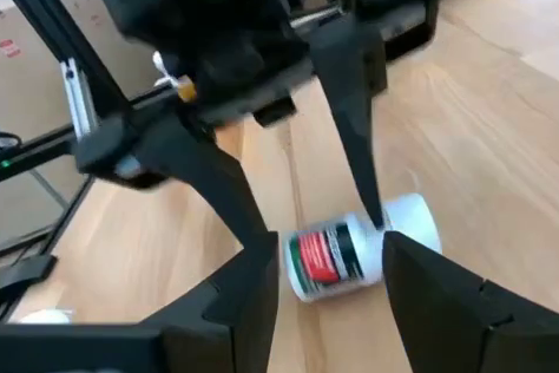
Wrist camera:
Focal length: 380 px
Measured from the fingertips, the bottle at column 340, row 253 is 2.5 inches away.
